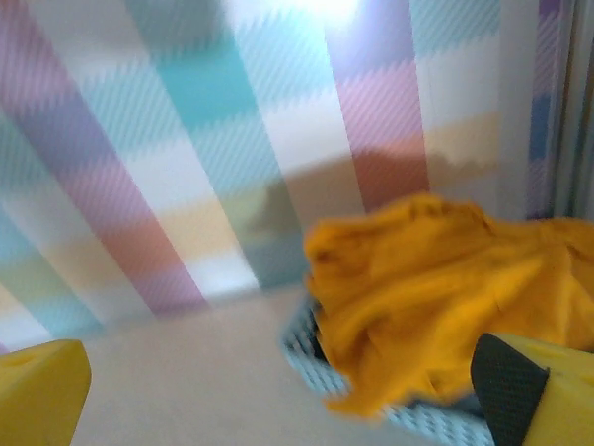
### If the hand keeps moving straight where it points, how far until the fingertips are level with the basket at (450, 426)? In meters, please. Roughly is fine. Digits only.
0.13

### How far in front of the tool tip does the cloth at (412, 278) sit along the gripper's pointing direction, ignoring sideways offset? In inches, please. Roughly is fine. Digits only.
7

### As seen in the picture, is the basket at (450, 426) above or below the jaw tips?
Below

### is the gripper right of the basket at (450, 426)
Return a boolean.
False

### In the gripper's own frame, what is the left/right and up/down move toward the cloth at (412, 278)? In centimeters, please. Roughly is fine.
right 11, then down 11

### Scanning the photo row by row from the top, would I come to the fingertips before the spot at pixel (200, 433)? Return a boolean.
True

